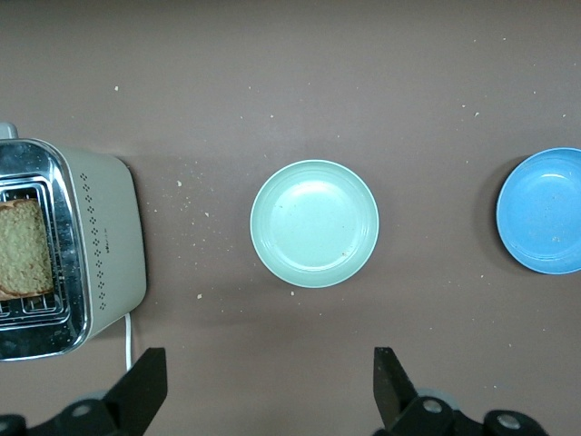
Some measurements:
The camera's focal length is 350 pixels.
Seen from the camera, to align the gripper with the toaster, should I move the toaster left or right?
right
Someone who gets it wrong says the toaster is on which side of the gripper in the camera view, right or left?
right
